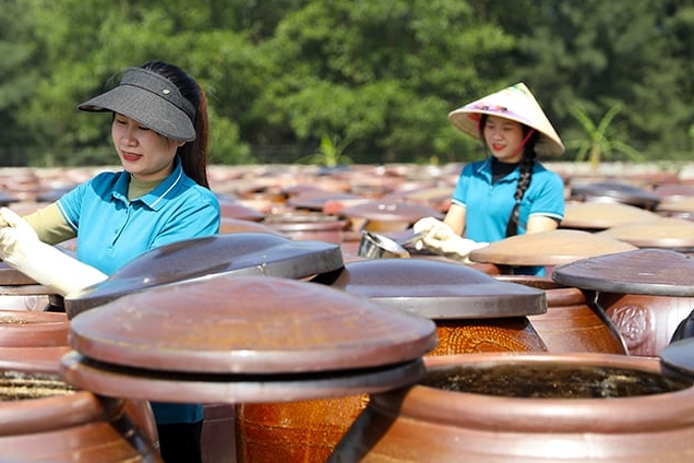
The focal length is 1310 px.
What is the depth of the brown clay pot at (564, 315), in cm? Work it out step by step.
Edges: (502, 278), (628, 353)
Physical size ≈ 44.4 cm
Apparent size = sqrt((628 - 502)^2 + (353 - 278)^2) = 147 px
Distance from the camera = focal length * physical size / apparent size = 1310 * 44.4 / 147 = 395.7 cm
